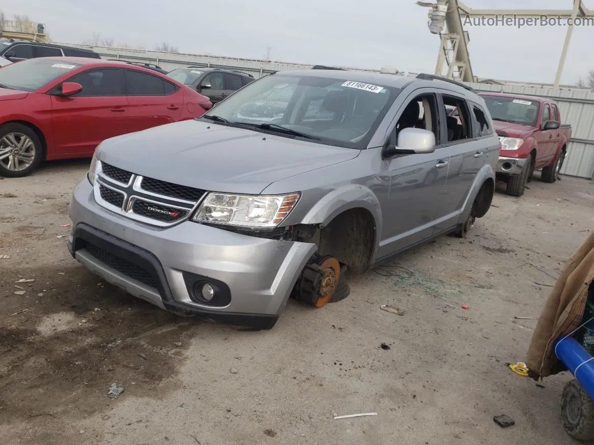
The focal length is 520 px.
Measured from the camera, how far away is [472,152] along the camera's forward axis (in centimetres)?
556

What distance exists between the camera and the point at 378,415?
2.93 meters

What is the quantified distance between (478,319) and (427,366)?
1.09m

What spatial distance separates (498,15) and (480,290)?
1983cm

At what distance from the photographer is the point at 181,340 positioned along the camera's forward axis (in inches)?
136

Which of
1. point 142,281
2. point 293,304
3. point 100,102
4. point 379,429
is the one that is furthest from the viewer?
point 100,102

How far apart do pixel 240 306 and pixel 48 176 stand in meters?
5.30

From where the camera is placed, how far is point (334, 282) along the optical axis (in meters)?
4.04

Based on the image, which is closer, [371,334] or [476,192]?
[371,334]

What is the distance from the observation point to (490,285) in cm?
521

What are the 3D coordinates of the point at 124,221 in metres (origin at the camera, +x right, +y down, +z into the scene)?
(-1.09, -0.01, 3.33)

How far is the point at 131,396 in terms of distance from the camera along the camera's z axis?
9.30 ft

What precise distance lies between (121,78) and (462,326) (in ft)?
20.7

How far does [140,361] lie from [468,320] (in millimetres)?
2632

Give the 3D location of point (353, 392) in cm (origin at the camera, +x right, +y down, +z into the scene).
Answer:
(33, 101, 311)

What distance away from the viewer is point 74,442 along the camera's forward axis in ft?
8.05

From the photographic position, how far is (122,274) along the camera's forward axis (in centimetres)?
341

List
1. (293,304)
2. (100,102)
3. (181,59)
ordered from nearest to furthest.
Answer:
(293,304) → (100,102) → (181,59)

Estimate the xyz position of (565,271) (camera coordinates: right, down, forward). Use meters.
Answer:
(1.55, 0.28, 3.01)

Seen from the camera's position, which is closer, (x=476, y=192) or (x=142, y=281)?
(x=142, y=281)

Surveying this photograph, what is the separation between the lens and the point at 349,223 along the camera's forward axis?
414 cm

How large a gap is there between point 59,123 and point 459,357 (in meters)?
5.98

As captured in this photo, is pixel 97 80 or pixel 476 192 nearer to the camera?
pixel 476 192
